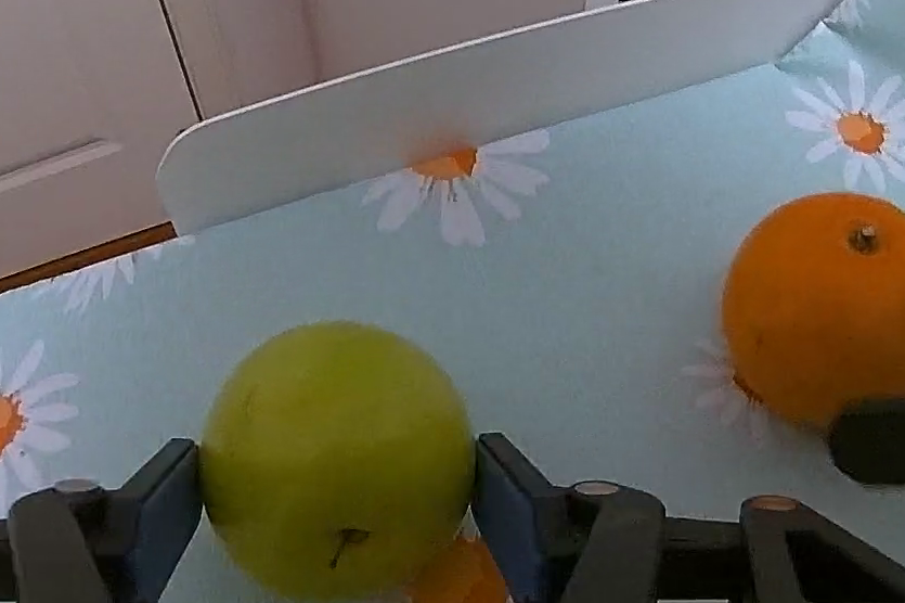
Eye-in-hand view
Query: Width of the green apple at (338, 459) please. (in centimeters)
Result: The green apple at (338, 459): about 4.8 cm.
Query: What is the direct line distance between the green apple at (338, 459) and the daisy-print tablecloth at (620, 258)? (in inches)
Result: Looks like 4.7 in.
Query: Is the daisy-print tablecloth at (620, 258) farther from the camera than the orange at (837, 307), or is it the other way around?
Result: The daisy-print tablecloth is further.
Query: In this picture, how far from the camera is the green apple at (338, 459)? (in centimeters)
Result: Roughly 12.9 cm.
